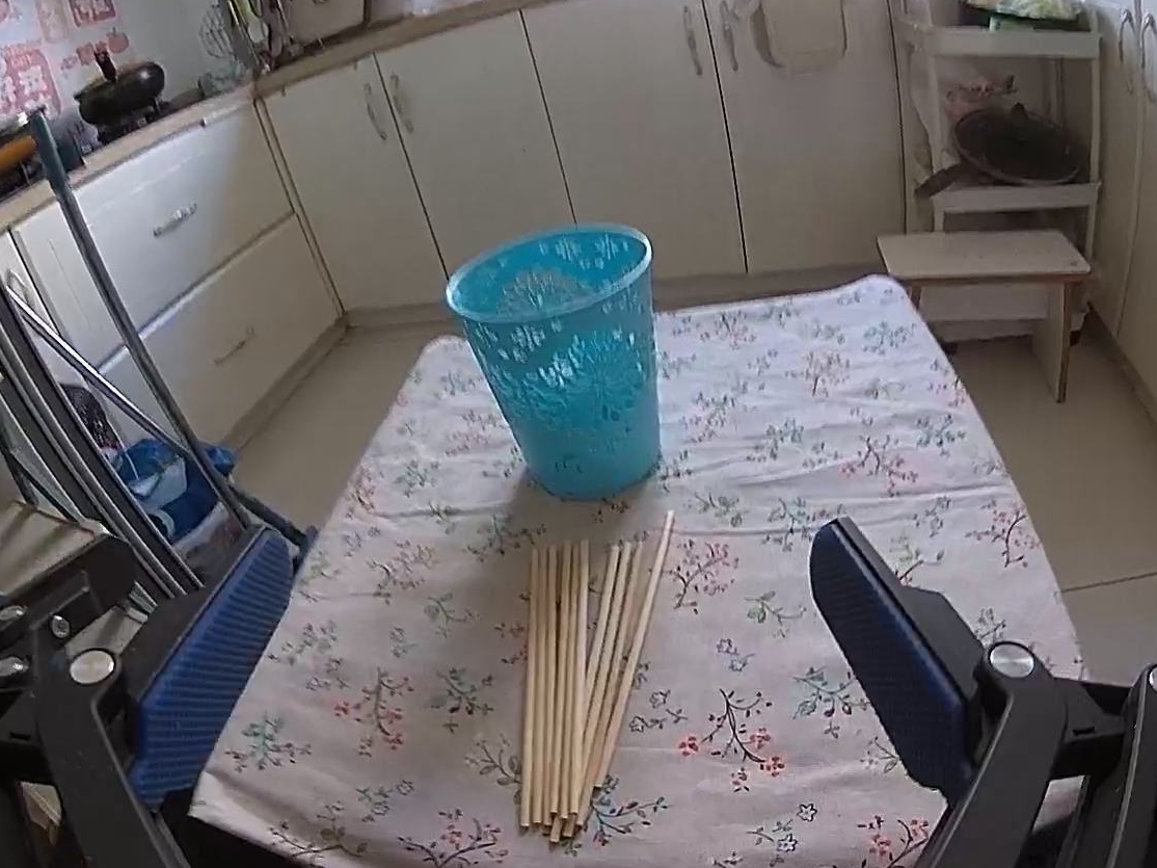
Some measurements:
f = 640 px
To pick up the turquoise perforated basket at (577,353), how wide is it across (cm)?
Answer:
11.1 centimeters
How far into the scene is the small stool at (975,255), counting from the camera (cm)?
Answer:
89.9 centimeters
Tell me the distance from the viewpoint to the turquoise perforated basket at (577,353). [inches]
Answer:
14.9 inches
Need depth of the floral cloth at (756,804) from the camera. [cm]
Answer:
23.3 centimeters
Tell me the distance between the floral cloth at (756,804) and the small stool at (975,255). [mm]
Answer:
985 millimeters
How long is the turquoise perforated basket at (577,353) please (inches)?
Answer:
7.6 inches
